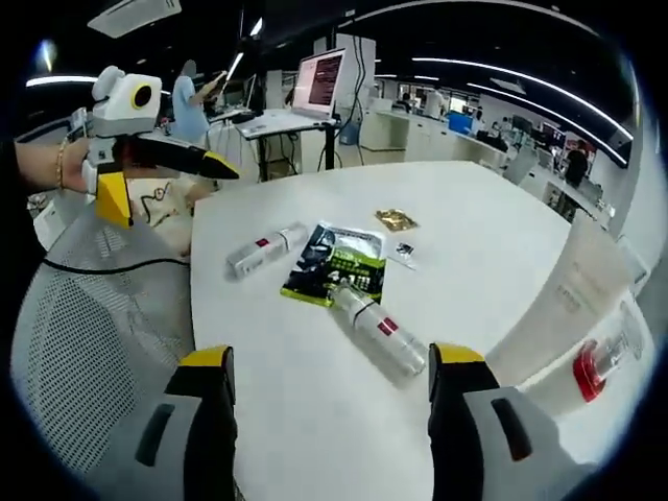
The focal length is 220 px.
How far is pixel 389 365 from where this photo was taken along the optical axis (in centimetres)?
19.0

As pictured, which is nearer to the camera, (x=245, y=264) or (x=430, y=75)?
(x=245, y=264)

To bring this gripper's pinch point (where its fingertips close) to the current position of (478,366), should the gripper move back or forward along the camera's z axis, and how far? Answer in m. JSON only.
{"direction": "back", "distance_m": 0.054}

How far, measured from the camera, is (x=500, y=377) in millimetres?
118

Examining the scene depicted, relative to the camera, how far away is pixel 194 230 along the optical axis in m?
0.363

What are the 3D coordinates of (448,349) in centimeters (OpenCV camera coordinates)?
(6.2, 5.2, 9.7)

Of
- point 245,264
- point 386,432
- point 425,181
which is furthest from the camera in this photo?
point 425,181

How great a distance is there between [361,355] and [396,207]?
0.324 m

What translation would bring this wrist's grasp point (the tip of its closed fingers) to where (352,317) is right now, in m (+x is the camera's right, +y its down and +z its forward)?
(0.010, 0.012, 0.086)

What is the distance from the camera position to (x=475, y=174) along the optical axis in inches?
27.61

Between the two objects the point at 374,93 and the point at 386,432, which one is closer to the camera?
the point at 386,432

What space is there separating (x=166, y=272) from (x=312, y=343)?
229mm

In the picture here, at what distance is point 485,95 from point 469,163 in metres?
5.477

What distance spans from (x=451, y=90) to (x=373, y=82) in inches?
91.06

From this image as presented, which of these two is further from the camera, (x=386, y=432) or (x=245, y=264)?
(x=245, y=264)

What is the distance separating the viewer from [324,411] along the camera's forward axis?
0.509 feet

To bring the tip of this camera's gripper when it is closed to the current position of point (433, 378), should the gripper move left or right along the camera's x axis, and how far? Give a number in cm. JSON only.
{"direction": "right", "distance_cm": 3.9}

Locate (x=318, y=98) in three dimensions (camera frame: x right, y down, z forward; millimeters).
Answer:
(-38, -481, 577)

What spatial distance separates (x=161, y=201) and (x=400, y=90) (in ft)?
19.391

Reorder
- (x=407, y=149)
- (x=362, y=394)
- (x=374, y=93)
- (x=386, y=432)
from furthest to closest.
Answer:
1. (x=374, y=93)
2. (x=407, y=149)
3. (x=362, y=394)
4. (x=386, y=432)

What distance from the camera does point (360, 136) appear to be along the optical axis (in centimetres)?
343.1

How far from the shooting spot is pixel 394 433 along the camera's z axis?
13.6cm

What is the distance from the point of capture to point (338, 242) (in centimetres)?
33.0

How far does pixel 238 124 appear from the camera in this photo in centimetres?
64.8

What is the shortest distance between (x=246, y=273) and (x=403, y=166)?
24.05 inches

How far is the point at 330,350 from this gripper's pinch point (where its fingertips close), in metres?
0.090

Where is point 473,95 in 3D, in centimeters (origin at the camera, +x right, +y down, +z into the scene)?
(364.5, -398.3, 369.4)
